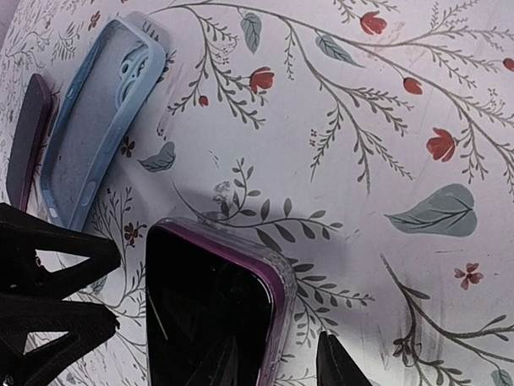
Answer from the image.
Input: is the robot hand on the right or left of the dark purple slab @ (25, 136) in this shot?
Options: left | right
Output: right
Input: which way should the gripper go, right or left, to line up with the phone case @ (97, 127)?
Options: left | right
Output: left
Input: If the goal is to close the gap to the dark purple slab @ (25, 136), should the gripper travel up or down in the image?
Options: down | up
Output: up
